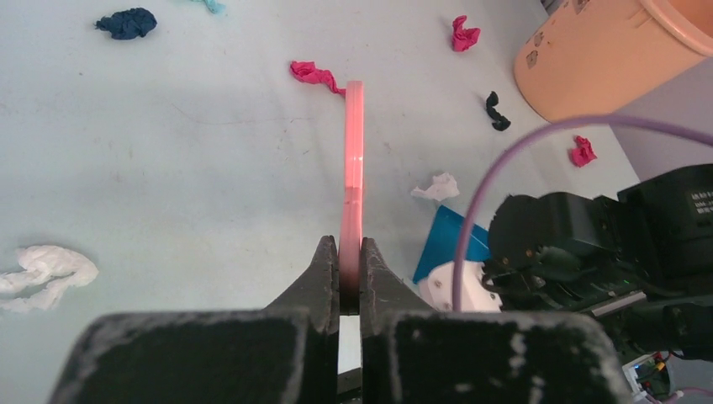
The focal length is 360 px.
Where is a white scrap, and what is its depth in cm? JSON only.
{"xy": [58, 267], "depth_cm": 30.2}
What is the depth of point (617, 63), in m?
0.576
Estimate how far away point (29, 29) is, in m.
0.381
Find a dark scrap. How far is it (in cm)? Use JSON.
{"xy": [501, 124], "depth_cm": 62.4}
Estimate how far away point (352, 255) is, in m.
0.118
